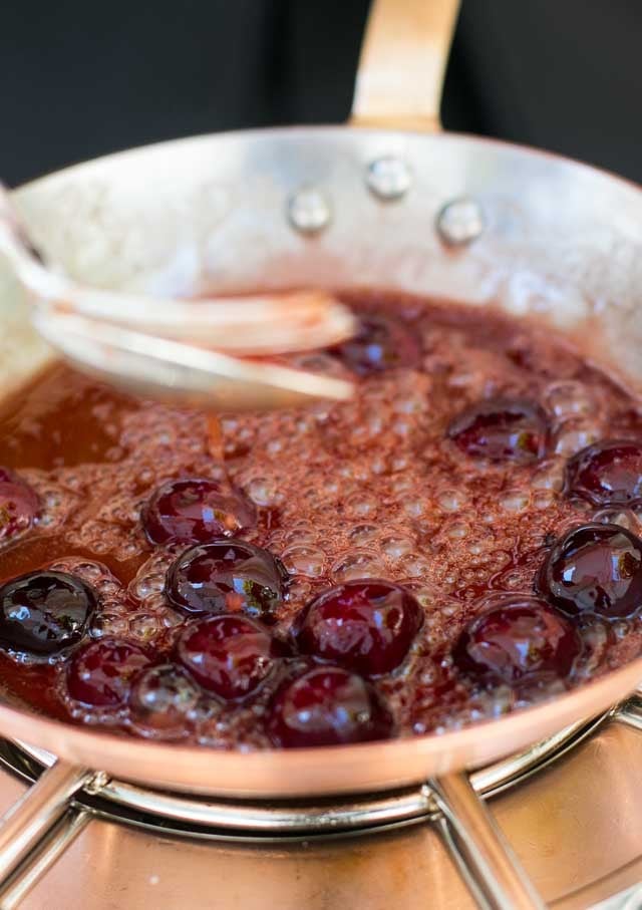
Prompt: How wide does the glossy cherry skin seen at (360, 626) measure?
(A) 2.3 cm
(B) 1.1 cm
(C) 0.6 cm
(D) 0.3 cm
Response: A

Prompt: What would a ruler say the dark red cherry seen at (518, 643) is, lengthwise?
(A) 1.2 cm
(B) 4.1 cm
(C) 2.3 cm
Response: C

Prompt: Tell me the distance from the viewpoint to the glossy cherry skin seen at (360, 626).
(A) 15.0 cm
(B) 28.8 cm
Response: B

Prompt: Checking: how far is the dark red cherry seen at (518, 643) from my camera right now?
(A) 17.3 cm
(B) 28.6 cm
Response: B

